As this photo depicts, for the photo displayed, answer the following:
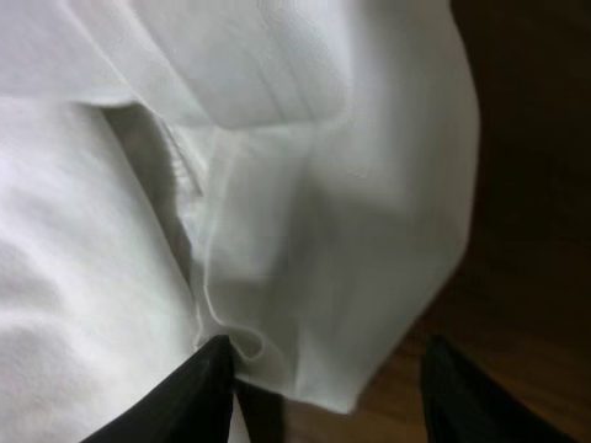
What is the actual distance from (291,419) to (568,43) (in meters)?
0.15

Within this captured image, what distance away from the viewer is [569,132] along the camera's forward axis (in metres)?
0.12

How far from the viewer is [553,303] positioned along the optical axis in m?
0.12

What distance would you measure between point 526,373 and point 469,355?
21 millimetres

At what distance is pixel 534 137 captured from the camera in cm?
12.0

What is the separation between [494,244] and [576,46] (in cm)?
6.8

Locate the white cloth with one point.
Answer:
(302,185)

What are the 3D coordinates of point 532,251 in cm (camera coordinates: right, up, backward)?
(7.6, -1.0, -12.3)

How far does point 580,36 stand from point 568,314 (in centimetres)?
8.9

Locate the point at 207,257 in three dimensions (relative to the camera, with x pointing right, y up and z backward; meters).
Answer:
(-0.023, -0.010, -0.109)

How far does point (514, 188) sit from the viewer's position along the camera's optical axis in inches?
4.76

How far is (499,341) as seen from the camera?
12.5 cm

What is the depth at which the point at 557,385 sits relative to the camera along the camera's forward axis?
12.7 centimetres

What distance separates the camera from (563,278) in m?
0.12

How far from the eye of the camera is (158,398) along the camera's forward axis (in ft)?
0.22
